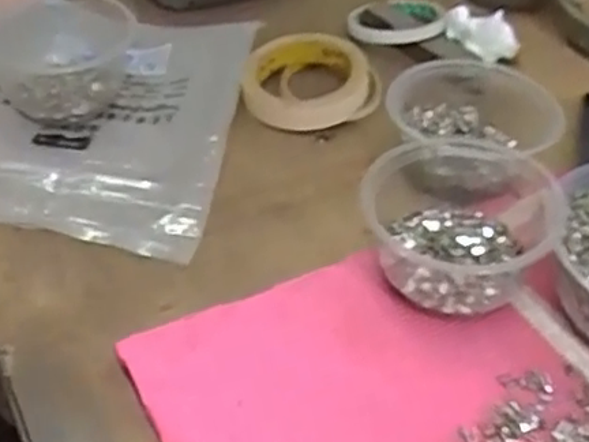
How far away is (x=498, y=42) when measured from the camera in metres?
0.699

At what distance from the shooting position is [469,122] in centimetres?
59.3

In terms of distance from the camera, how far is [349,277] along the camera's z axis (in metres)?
0.492

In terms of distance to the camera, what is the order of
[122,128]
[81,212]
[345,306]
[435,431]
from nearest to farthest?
[435,431]
[345,306]
[81,212]
[122,128]

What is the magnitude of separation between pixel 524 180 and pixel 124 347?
0.941 feet

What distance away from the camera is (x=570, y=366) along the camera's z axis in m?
0.452

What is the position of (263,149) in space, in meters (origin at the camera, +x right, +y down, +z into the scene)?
(-0.022, -0.052, 0.591)

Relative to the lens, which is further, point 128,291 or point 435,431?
point 128,291

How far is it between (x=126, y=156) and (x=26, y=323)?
0.497 feet

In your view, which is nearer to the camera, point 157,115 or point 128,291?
point 128,291

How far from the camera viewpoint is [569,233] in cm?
45.3

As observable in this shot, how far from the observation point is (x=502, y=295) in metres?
0.472

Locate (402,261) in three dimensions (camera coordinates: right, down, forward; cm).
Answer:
(6.4, 2.4, 48.1)

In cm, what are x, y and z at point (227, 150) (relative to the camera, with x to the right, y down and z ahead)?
(-4.8, -5.0, 58.1)

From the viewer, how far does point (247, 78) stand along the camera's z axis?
0.604 meters

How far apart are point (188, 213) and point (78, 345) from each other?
0.117 metres

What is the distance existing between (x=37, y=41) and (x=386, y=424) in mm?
412

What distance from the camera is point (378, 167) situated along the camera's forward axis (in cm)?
48.3

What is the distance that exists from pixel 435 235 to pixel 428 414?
0.366 ft

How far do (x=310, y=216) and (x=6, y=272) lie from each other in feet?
0.641

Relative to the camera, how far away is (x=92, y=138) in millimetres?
589

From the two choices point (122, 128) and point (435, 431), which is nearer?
point (435, 431)

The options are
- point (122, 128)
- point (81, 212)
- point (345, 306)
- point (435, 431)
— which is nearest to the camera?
point (435, 431)
